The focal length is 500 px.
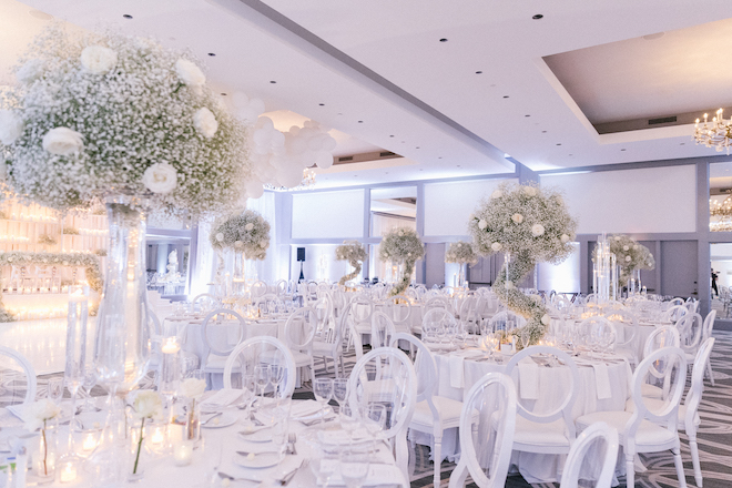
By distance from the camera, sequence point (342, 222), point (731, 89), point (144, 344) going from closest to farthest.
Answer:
point (144, 344)
point (731, 89)
point (342, 222)

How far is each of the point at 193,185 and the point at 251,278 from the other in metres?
14.3

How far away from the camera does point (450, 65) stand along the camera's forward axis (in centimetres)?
716

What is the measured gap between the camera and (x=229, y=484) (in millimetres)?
1546

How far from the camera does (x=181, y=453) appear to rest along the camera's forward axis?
1.71 m

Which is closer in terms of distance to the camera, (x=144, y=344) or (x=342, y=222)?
(x=144, y=344)

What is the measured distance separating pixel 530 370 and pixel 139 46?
10.4 ft

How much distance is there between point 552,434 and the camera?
315cm

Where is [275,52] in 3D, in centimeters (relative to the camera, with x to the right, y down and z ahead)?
(-117, -249, 648)

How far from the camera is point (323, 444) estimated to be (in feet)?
5.30

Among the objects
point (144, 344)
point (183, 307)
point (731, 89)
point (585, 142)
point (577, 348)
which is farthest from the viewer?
point (585, 142)

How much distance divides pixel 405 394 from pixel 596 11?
505 cm

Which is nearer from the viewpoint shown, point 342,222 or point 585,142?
point 585,142

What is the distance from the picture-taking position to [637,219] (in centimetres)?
1373

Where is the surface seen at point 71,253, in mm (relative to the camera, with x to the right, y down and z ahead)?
(-7332, 235, 12422)

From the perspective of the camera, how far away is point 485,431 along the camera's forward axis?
357cm

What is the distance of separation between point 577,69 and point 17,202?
30.0 feet

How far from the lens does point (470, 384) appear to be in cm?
386

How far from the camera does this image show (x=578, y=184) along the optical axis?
47.5 feet

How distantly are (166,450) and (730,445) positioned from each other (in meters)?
4.90

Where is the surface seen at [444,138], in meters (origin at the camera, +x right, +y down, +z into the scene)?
(1.74, -2.35, 11.08)

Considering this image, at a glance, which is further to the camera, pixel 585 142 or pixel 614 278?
pixel 585 142

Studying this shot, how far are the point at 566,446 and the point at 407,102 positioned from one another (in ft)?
24.3
